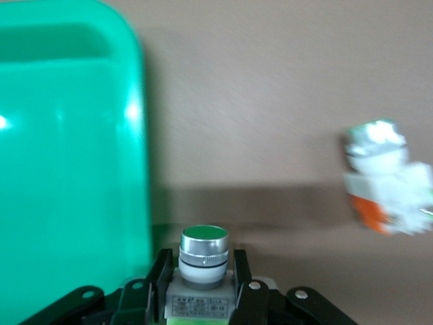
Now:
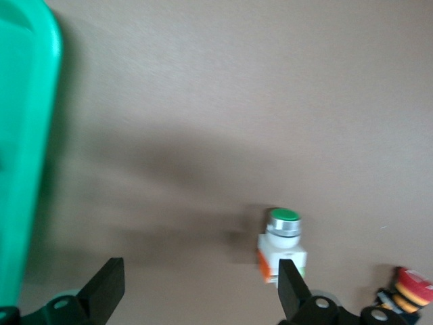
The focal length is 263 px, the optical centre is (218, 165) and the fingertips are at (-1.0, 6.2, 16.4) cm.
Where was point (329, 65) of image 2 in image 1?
out of view
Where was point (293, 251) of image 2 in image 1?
[406, 169]
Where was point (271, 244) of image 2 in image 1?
[367, 172]
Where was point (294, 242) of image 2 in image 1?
[402, 155]
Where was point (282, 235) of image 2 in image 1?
[377, 150]
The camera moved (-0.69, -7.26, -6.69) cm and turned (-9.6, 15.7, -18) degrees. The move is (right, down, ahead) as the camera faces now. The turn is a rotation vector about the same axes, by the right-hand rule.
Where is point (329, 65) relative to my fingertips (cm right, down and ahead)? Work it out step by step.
In image 1: out of view, so can't triangulate
Estimated depth ≈ 22.3 cm
Right of the camera = (x − centre x) × depth ÷ focal length = (329 − 218) × 22.3 ÷ 263 = 9.4 cm
Down from the camera = (y − centre y) × depth ÷ focal length = (65 − 165) × 22.3 ÷ 263 = -8.5 cm
From the fingertips = (right, down, depth) − fingertips = (9.4, -8.5, 22.3) − (-1.0, 6.2, 16.4) = (10.4, -14.7, 5.9) cm
Between the fingers? no
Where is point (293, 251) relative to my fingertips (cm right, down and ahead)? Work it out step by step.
In image 1: (406, 169)
Lens distortion: small
With the camera's turn undone = (406, 169) rotated by (9.6, -15.7, 18) degrees = (311, 167)
Shift in y = 167 − 251 = -84 px
Pixels from centre = 167 − 165 = 2 px
Depth = (focal length × move down − pixels from centre × move ahead) ÷ shift = (263 × (-7.26) − 2 × (-6.69)) ÷ (-84) = (-1909.38 − (-13.38)) ÷ (-84) = -1896 ÷ (-84) = 22.6 cm
Right of the camera = (x − centre x) × depth ÷ focal length = (293 − 218) × 22.6 ÷ 263 = 6.4 cm
Down from the camera = (y − centre y) × depth ÷ focal length = (251 − 165) × 22.6 ÷ 263 = 7.4 cm
From the fingertips = (right, down, depth) − fingertips = (6.4, 7.4, 22.6) − (-1.0, 6.2, 16.4) = (7.4, 1.2, 6.2) cm
Between the fingers? no
